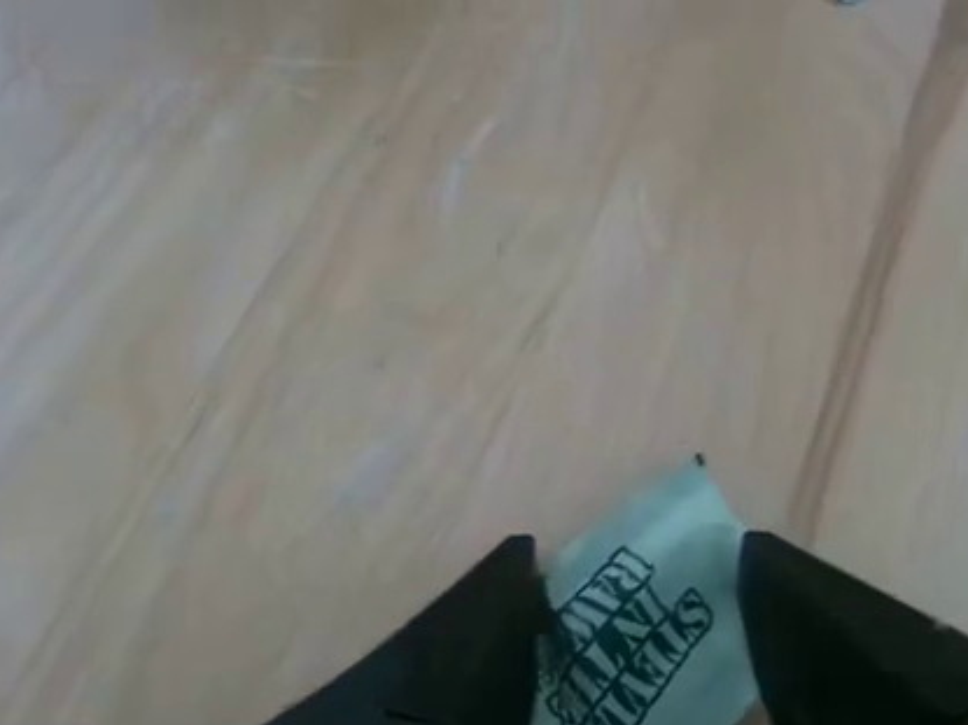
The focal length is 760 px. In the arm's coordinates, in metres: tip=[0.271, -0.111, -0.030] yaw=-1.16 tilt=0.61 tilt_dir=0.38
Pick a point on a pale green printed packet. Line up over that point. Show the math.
Pale green printed packet: pixel (633, 672)
Where the gripper would land: (633, 559)
Offset right in the image ≈ -0.002 m
Offset up in the image ≈ -0.015 m
Image right, in the arm's axes = (cos(yaw), sin(yaw)) = (cos(-1.16), sin(-1.16)) = (0.399, -0.917)
Image up, in the arm's axes = (-sin(yaw), cos(yaw)) = (0.917, 0.399)
Move = offset right · image right + offset up · image up = -0.002 · (0.399, -0.917) + (-0.015) · (0.917, 0.399) = (-0.015, -0.004) m
New position = tip + move = (0.271, -0.111) + (-0.015, -0.004) = (0.256, -0.115) m
Length of the move = √((-0.015)² + (-0.004)²) = 0.016 m
Lined up before moving (within 0.02 m)? 0.016 < 0.02, so yes
